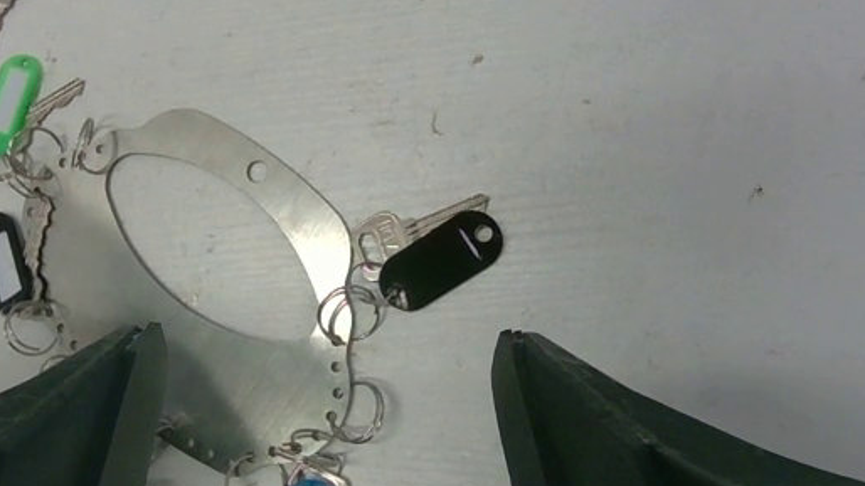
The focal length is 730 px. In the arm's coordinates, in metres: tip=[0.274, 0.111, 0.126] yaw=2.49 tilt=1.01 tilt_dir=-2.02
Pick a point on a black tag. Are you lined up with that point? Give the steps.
Black tag: pixel (448, 256)
Going straight down, the gripper lands at: (434, 334)
Error right in the picture ≈ 0.007 m
Error up in the picture ≈ 0.028 m
Picture right, in the arm's axes = (cos(yaw), sin(yaw)) = (cos(2.49), sin(2.49)) = (-0.795, 0.606)
Picture up, in the arm's axes = (-sin(yaw), cos(yaw)) = (-0.606, -0.795)
Move = error right × picture right + error up × picture up = 0.007 × (-0.795, 0.606) + 0.028 × (-0.606, -0.795) = (-0.023, -0.018) m
Target = tip + move = (0.274, 0.111) + (-0.023, -0.018) = (0.251, 0.093) m
Length of the move = √((-0.023)² + (-0.018)²) = 0.029 m
Lined up (within 0.02 m)? 0.029 ≥ 0.02, so no
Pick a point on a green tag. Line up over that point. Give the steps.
Green tag: pixel (17, 83)
Going straight down, the gripper lands at: (434, 334)
Error right in the picture ≈ -0.188 m
Error up in the picture ≈ 0.112 m
Picture right, in the arm's axes = (cos(yaw), sin(yaw)) = (cos(2.49), sin(2.49)) = (-0.795, 0.606)
Picture up, in the arm's axes = (-sin(yaw), cos(yaw)) = (-0.606, -0.795)
Move = error right × picture right + error up × picture up = -0.188 × (-0.795, 0.606) + 0.112 × (-0.606, -0.795) = (0.082, -0.203) m
Target = tip + move = (0.274, 0.111) + (0.082, -0.203) = (0.356, -0.092) m
Length of the move = √(0.082² + (-0.203)²) = 0.219 m
Lined up already (within 0.02 m)? 0.219 ≥ 0.02, so no
